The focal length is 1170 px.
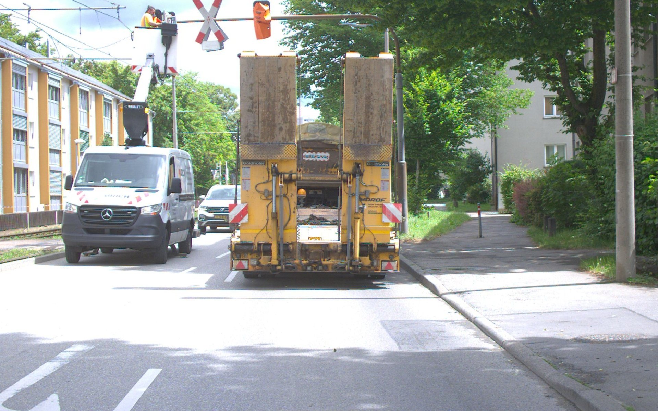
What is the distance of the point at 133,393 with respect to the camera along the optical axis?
346 inches

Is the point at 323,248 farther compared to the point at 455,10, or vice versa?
the point at 455,10

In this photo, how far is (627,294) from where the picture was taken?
15.2m

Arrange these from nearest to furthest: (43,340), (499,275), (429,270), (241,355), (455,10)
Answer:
(241,355)
(43,340)
(499,275)
(429,270)
(455,10)

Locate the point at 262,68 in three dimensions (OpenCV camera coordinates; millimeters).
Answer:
(-920, -1890, 16763)

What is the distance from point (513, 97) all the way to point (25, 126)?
2449cm

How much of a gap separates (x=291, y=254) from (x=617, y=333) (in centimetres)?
633

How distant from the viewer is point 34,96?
6156 centimetres

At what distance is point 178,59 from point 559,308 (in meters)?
18.3

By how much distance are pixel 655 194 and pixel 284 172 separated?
235 inches

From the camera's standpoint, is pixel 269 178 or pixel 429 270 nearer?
pixel 269 178

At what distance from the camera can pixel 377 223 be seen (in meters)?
17.0

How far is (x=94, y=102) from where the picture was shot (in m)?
74.4

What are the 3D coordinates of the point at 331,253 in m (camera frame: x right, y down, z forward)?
(0.08, 0.76, 17.24)

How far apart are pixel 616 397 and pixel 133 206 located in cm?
1506

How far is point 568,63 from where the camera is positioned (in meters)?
25.5

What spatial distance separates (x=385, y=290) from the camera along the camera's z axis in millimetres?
17613

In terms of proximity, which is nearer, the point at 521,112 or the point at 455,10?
the point at 455,10

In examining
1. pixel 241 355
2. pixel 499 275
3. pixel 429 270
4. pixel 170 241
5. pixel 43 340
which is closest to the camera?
pixel 241 355

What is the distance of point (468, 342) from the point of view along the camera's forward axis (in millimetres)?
11651

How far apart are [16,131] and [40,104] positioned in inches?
203

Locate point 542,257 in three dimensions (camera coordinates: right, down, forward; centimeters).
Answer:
(410, 106, 2231)

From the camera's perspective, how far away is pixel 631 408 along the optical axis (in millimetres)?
7669
